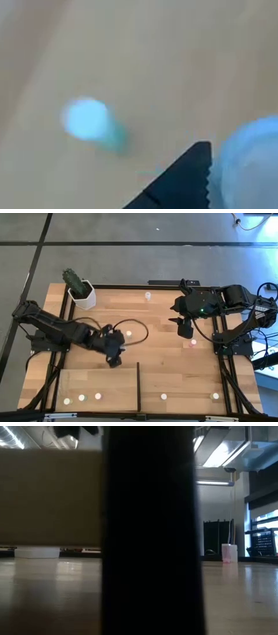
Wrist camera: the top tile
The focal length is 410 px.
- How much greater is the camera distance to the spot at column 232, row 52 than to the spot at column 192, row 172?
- about 0.25 meters
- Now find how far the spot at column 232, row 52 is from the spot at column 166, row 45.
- about 0.06 meters
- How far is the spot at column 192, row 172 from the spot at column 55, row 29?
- about 0.30 meters
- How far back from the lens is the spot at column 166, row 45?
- about 0.35 meters
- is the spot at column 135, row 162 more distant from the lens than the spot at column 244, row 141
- yes
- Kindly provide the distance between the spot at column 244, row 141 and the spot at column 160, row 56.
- about 0.25 meters
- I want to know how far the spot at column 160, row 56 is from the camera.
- about 0.34 meters
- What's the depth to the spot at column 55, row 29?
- about 0.37 meters
